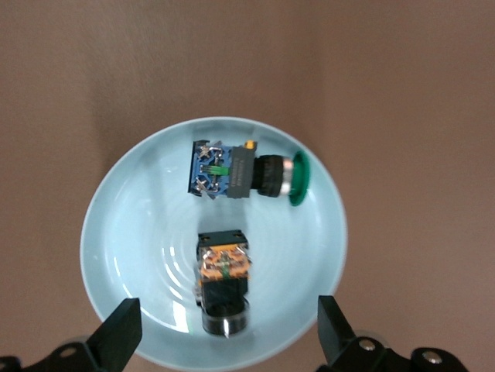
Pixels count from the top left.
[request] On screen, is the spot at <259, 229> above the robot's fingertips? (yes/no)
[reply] Yes.
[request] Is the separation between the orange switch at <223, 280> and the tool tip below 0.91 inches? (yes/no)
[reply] no
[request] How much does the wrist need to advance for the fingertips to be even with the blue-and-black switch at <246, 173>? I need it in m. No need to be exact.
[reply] 0.03 meters from the fingertips.
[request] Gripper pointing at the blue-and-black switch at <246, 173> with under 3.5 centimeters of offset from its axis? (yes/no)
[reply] no
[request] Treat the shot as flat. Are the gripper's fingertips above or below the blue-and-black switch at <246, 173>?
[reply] The gripper's fingertips appear below the blue-and-black switch at <246, 173> in the shot.
